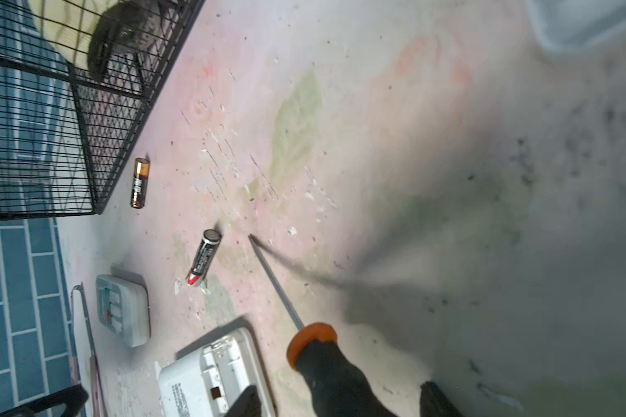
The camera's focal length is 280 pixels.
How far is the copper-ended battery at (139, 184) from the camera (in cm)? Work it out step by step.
Real span ≈ 4.4 cm
Opposite edges: (137, 208), (142, 158)
Span in the image = sqrt((142 - 137)^2 + (208 - 158)^2) = 50 px
Depth = focal length * real span / span in the image = 280 * 4.4 / 50 = 24.6 cm
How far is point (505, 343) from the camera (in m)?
0.081
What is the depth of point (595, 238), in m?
0.067
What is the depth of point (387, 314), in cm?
10.5
